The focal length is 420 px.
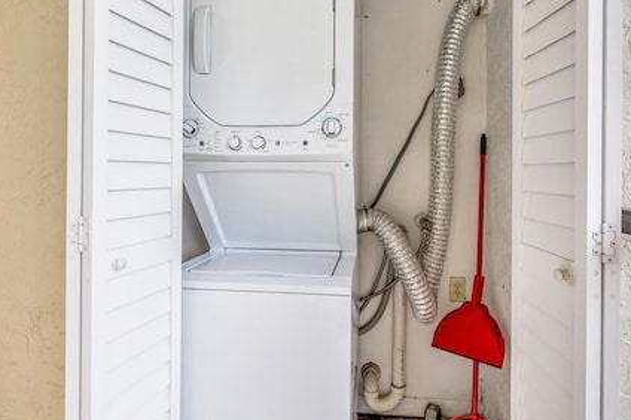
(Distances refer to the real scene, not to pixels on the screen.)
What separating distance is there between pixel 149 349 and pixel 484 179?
170 centimetres

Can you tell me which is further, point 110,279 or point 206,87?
point 206,87

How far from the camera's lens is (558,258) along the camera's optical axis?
1.08 m

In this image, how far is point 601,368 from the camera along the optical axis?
0.95 meters

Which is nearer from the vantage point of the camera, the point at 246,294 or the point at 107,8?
the point at 107,8

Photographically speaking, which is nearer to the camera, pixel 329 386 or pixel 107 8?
pixel 107 8

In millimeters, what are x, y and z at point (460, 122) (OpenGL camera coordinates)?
(796, 479, -2260)

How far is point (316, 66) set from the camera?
1.64 metres

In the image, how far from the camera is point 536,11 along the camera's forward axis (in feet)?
3.74

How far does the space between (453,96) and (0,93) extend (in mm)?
1854

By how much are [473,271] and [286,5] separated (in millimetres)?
1643

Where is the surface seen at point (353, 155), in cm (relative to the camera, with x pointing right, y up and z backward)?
(15, 22, -167)

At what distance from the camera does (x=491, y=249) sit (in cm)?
215

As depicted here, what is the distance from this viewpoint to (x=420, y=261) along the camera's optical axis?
220 cm

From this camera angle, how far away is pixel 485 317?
1916 millimetres

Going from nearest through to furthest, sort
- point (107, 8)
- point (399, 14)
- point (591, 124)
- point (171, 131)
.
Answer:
point (591, 124), point (107, 8), point (171, 131), point (399, 14)

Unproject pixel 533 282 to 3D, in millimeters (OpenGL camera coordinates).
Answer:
(636, -208, -1222)

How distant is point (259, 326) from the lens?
1578mm

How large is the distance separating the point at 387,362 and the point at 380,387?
0.14 metres

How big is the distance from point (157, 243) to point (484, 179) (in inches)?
63.0

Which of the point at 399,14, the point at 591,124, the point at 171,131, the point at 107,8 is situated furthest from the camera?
the point at 399,14

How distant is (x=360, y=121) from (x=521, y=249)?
50.1 inches

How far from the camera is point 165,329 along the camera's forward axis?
1471mm
